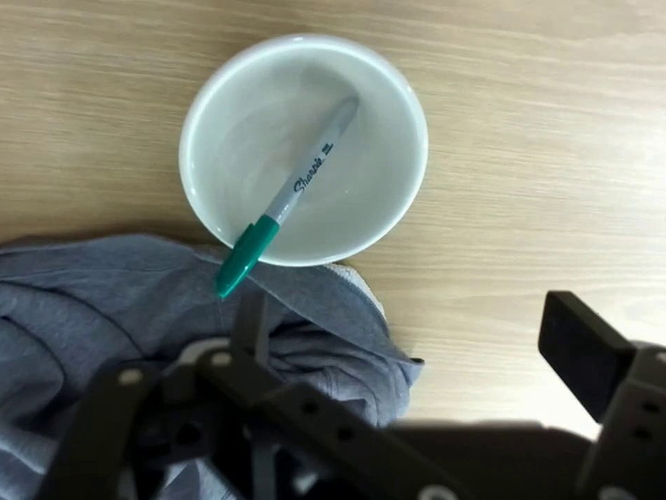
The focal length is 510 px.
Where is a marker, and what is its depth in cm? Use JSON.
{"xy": [309, 170], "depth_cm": 28.7}
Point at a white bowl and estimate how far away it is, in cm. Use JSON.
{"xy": [387, 173], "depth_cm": 29.7}
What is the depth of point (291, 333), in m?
0.39
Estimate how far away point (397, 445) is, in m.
0.08
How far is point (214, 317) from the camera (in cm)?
38.1
